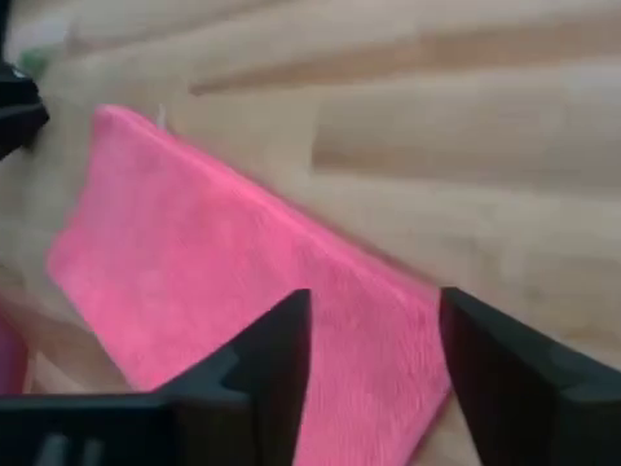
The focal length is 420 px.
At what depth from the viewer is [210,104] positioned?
10.27 inches

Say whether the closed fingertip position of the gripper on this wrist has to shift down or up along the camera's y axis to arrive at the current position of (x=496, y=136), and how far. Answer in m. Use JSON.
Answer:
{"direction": "up", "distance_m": 0.054}

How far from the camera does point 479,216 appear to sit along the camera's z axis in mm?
150

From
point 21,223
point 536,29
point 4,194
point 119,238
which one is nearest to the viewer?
point 536,29

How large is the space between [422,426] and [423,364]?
24 mm

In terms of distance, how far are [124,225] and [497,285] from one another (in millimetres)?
258

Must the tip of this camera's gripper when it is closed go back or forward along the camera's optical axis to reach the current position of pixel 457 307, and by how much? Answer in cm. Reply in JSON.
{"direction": "back", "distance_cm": 1.9}

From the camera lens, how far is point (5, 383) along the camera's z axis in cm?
40.3

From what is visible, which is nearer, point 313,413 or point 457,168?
point 457,168

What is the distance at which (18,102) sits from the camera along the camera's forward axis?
16.35 inches

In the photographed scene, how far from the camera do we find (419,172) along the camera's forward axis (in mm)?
167

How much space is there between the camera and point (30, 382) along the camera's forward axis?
1.326ft

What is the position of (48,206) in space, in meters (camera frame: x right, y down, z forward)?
(-0.246, -0.025, 0.411)

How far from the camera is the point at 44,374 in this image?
38.5 cm

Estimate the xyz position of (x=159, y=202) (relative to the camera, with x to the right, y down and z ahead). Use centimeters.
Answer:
(-9.8, -2.0, 28.1)

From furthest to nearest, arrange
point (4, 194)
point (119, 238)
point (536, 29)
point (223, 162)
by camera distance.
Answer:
point (4, 194), point (119, 238), point (223, 162), point (536, 29)

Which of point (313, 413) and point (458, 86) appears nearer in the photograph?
point (458, 86)

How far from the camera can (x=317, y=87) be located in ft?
0.676

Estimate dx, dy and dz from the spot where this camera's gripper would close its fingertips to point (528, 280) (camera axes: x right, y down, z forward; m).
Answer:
(0.056, -0.003, 0.029)

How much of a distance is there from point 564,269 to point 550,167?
0.035 m

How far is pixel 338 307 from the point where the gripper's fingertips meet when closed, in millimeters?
79

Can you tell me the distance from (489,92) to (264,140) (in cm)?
11.9

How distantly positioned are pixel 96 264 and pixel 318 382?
22.0 cm

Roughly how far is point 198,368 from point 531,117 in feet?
0.443

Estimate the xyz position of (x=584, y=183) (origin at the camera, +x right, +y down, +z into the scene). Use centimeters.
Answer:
(8.8, -1.6, 12.9)

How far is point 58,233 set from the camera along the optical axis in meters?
0.387

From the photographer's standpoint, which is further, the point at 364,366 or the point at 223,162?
the point at 223,162
